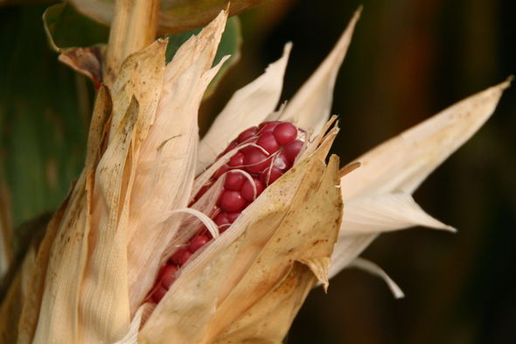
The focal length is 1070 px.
Quick check: width of the dried corn husk @ column 405, row 175, in millimetres?
Answer: 41
Determine the distance from the papery husk leaf @ column 170, row 158 to the dried corn husk @ column 405, row 175. [millimetres]
Answer: 104
Find the distance between the papery husk leaf @ column 170, row 158 and the camera. [millimetres]
Answer: 331
